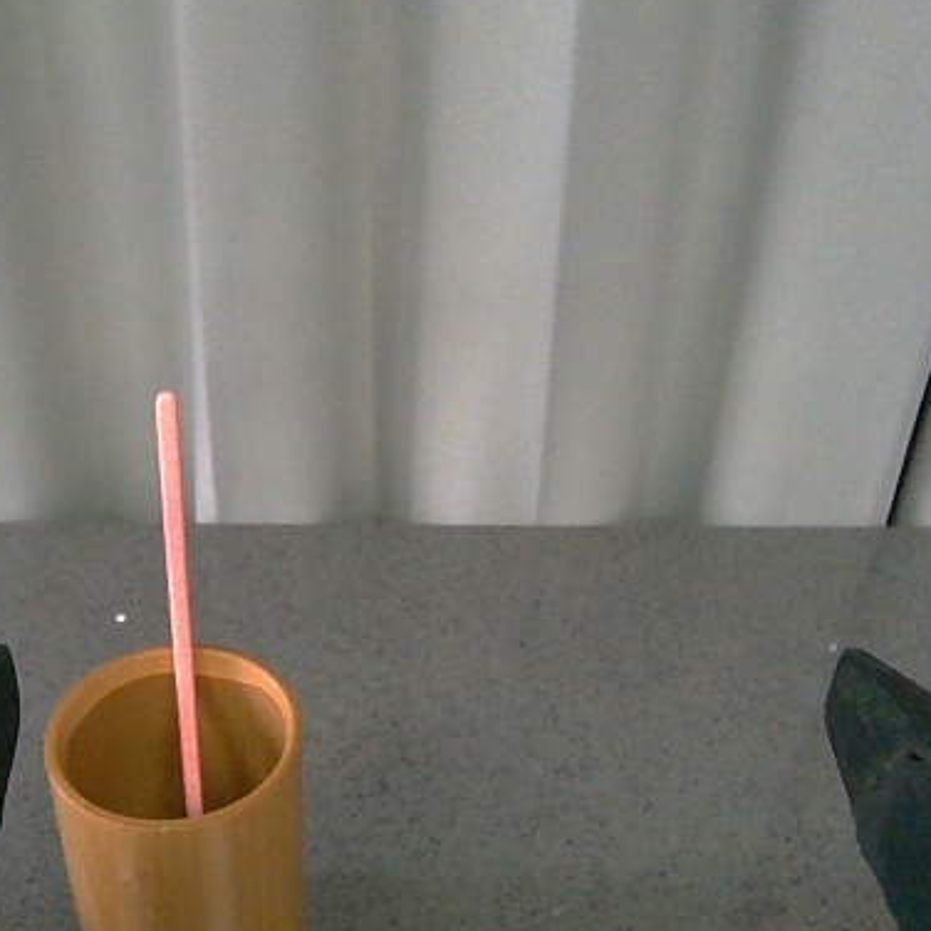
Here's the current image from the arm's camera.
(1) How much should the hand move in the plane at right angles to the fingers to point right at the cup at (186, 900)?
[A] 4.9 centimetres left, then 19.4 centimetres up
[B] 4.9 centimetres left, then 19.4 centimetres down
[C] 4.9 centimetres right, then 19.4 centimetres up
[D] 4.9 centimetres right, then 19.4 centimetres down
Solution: B
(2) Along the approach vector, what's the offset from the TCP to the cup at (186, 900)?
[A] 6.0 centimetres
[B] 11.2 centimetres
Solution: B
